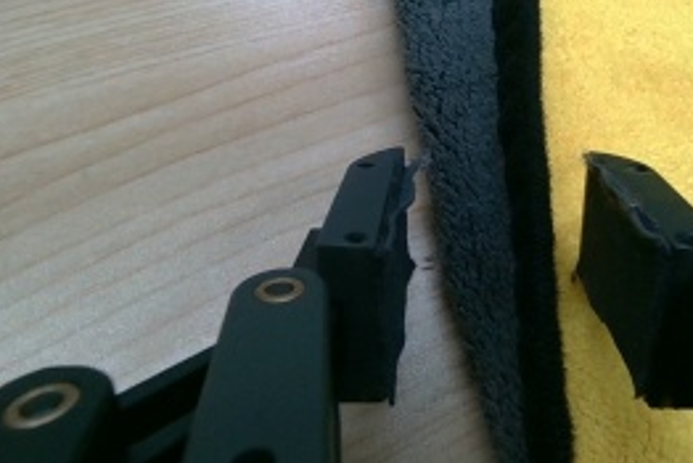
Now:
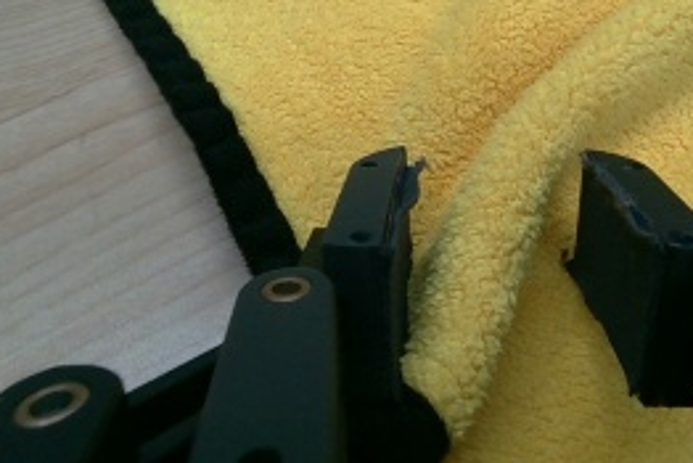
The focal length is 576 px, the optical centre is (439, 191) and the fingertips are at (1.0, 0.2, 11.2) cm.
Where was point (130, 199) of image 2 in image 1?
[49, 241]
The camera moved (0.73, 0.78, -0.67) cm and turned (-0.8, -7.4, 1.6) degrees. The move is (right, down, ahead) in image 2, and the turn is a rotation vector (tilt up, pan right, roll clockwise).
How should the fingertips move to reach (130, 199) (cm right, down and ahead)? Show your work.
In image 1: (49, 241)
Lens distortion: small
Corrected for the turn = (49, 241) rotated by (0.8, 7.4, -1.6) degrees = (151, 239)
Disparity in y = 239 - 199 = 40 px
Pixels from centre = 239 - 191 = 48 px
Depth = (focal length * move down - pixels from centre * move ahead) / disparity = (576 * 0.78 - 48 * (-0.67)) / 40 = (449.28 - (-32.16)) / 40 = 481.44 / 40 = 12.0 cm
Right of the camera = (x - centre x) * depth / focal length = (130 - 439) * 12.0 / 576 = -6.4 cm
Down from the camera = (y - centre y) * depth / focal length = (199 - 191) * 12.0 / 576 = 0.2 cm
Offset = (right, down, depth) - fingertips = (-6.4, 0.2, 12.0) - (1.0, 0.2, 11.2) = (-7.4, 0.0, 0.8) cm
Between the fingers? no
